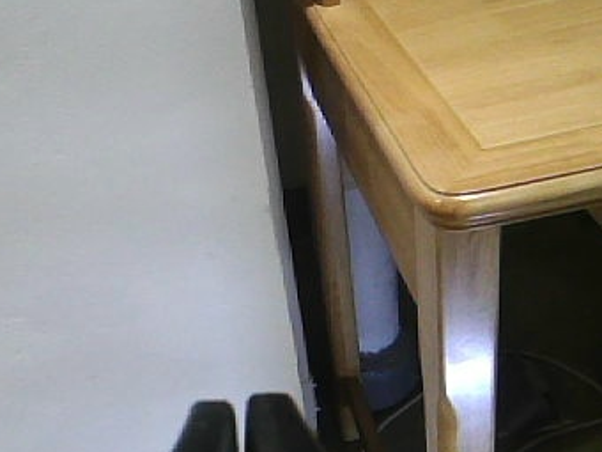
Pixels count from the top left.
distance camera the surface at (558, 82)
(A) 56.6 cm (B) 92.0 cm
(A)
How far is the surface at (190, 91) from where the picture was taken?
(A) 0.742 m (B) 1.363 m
(A)
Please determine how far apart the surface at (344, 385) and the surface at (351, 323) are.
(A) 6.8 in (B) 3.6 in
(B)
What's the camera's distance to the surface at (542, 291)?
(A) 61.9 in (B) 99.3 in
(A)
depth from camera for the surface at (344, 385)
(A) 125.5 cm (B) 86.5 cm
(A)
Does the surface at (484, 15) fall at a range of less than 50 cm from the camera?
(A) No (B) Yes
(A)
